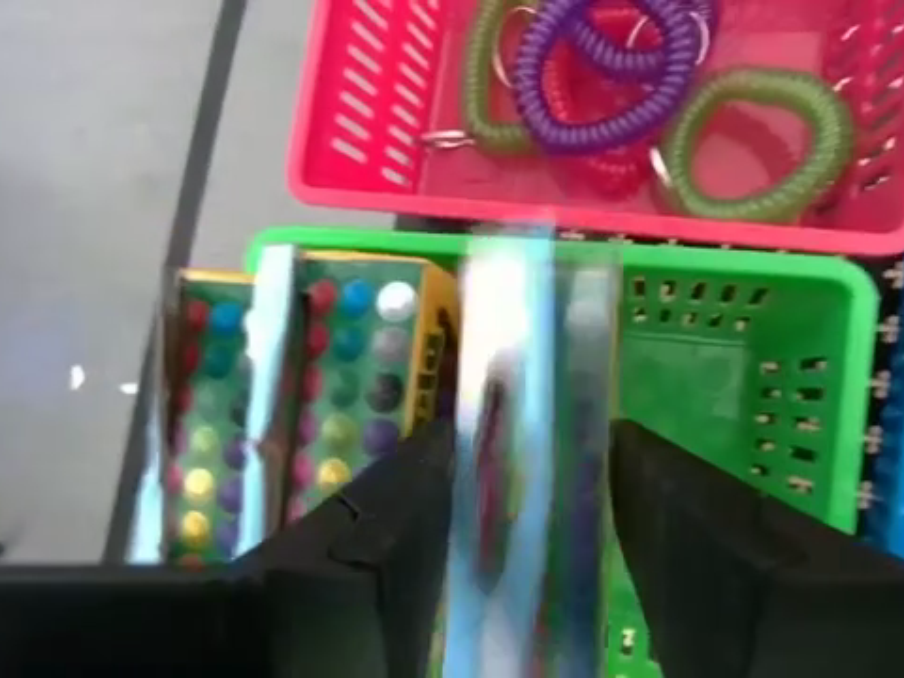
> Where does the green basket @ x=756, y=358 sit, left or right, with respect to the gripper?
Right
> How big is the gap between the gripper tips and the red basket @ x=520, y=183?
11.6 centimetres
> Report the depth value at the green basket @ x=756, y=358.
17.2 centimetres
